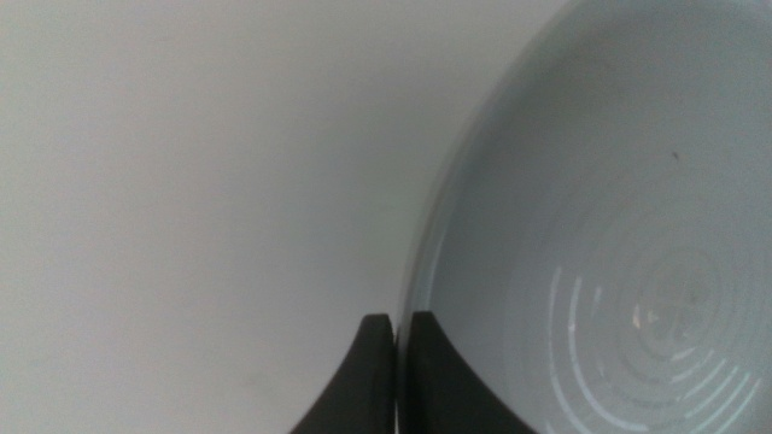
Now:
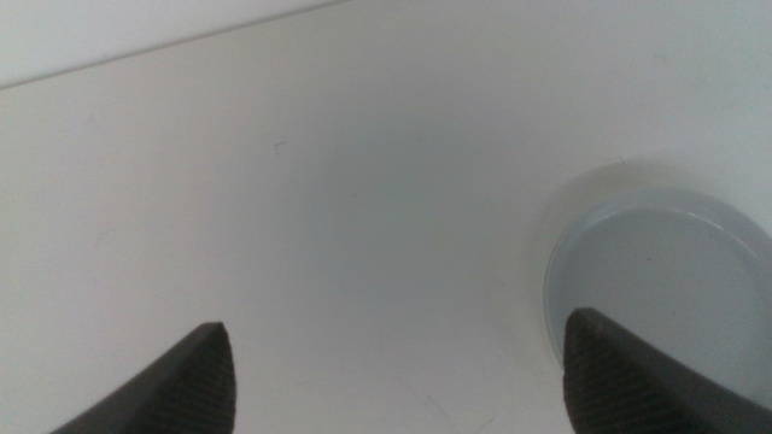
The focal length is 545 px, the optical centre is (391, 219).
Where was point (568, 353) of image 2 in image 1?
on the gripper
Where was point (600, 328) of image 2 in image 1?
on the gripper
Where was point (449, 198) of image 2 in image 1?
[301, 53]
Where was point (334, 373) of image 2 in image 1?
[86, 330]
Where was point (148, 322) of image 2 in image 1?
out of view
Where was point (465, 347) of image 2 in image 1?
[304, 293]
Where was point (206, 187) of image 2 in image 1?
out of view
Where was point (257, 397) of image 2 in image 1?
out of view
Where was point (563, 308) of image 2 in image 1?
[451, 240]
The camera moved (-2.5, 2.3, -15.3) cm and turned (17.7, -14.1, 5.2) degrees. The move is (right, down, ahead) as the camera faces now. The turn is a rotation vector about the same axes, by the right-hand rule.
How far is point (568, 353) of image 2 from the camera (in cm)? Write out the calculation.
Match in image 1: it moves with the camera, so can't triangulate
Depth ≈ 11.7 cm
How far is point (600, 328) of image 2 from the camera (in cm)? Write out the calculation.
Match in image 1: it moves with the camera, so can't triangulate
Depth ≈ 10.3 cm
